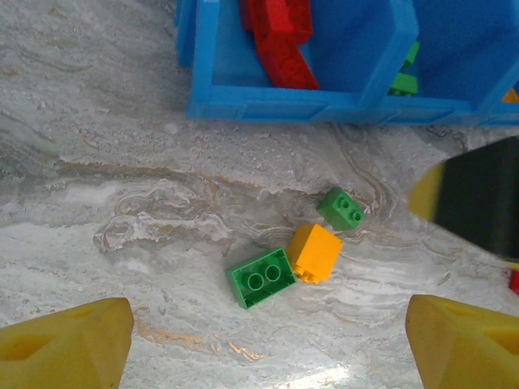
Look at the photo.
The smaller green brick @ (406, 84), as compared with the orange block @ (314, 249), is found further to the right in the image.
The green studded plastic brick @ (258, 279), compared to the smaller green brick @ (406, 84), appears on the left side in the image.
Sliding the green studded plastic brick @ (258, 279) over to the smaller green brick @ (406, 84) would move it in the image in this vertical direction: up.
